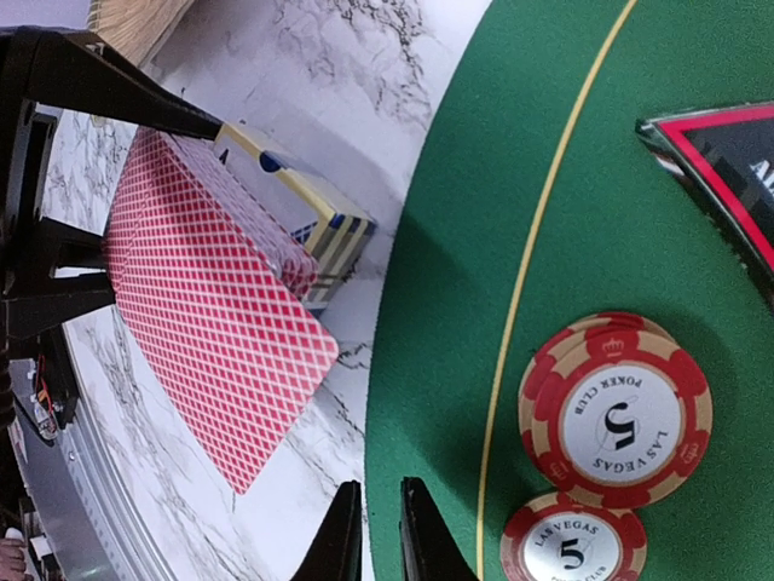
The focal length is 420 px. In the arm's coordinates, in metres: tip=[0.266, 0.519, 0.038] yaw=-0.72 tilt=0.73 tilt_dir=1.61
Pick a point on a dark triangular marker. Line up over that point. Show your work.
Dark triangular marker: pixel (726, 170)
Where the gripper would land: (418, 471)
Offset right in the picture ≈ 0.079 m
Offset up in the picture ≈ 0.073 m
Picture right, in the arm's axes = (cos(yaw), sin(yaw)) = (cos(-0.72), sin(-0.72)) = (0.752, -0.659)
Picture up, in the arm's axes = (-sin(yaw), cos(yaw)) = (0.659, 0.752)
Move = offset right · picture right + offset up · picture up = 0.079 · (0.752, -0.659) + 0.073 · (0.659, 0.752) = (0.108, 0.003) m
Goal = tip + move = (0.266, 0.519) + (0.108, 0.003) = (0.374, 0.522) m
Distance to move = √(0.108² + 0.003²) = 0.108 m
Already lined up (within 0.02 m)? 0.108 ≥ 0.02, so no
